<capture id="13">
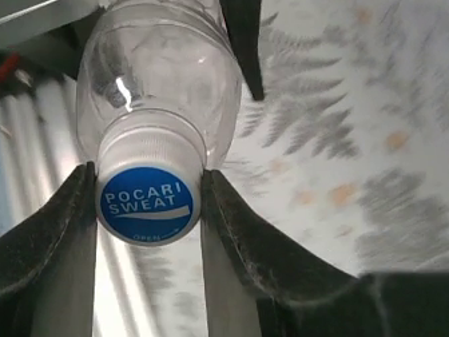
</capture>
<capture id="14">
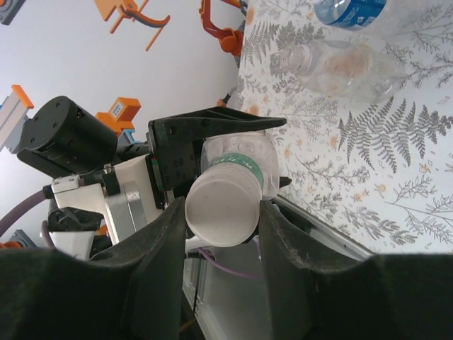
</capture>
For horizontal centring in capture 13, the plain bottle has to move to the right.
